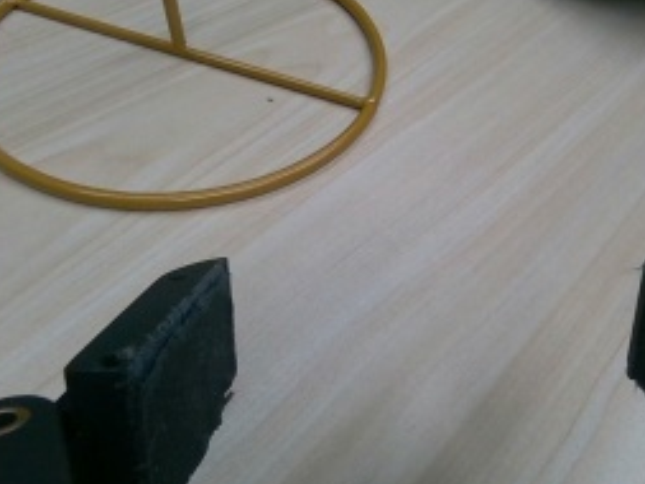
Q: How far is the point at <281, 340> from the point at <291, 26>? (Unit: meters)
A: It's about 0.148 m.
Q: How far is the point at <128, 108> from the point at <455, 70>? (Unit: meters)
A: It's about 0.129 m.
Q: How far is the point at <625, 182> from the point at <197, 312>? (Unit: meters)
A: It's about 0.175 m.
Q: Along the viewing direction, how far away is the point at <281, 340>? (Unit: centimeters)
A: 15.6 cm or so.
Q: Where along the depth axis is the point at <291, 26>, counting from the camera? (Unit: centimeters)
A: Close to 24.3 cm.
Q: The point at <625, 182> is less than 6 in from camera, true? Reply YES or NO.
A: NO
